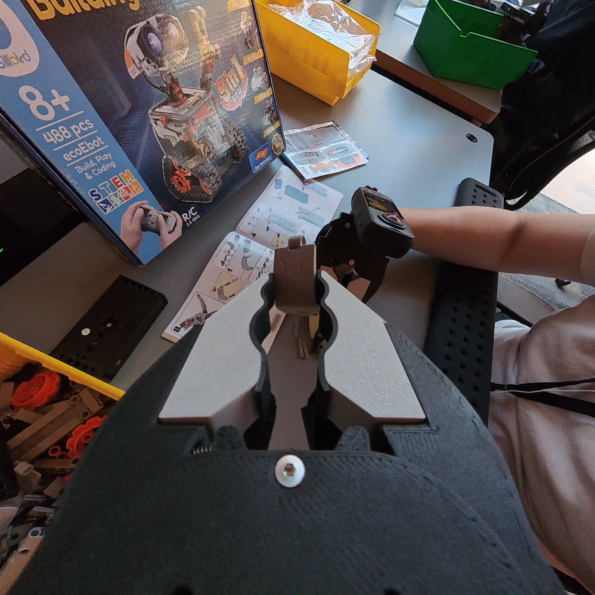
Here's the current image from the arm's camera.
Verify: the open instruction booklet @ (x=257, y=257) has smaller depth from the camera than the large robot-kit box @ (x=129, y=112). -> No.
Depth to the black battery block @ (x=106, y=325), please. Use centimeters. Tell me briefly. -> The black battery block @ (x=106, y=325) sits about 26.9 cm away.
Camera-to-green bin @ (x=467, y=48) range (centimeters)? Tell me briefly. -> The camera is 66.8 cm from the green bin @ (x=467, y=48).
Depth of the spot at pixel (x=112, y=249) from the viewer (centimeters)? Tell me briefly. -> The camera is 32.0 cm from the spot at pixel (x=112, y=249).
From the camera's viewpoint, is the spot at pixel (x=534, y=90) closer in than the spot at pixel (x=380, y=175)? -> No.
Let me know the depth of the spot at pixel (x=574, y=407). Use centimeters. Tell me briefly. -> It's 28.6 cm away.
